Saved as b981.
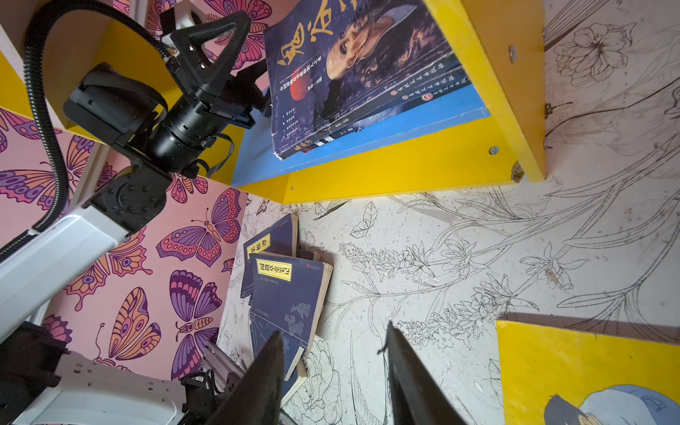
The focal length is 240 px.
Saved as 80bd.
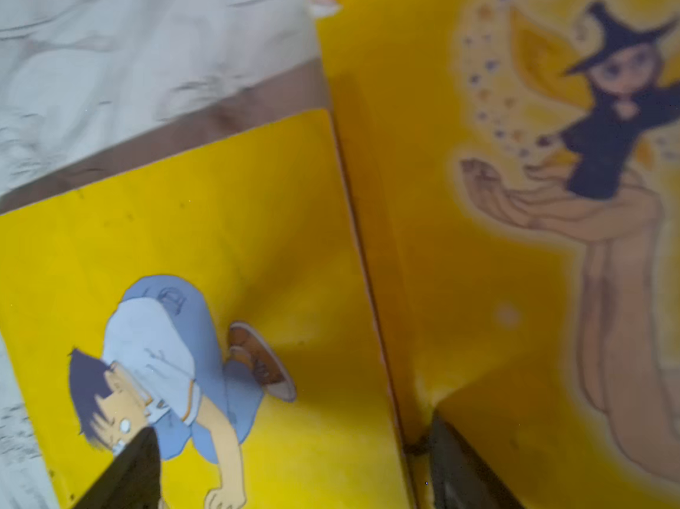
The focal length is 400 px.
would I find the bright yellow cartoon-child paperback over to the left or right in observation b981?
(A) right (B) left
A
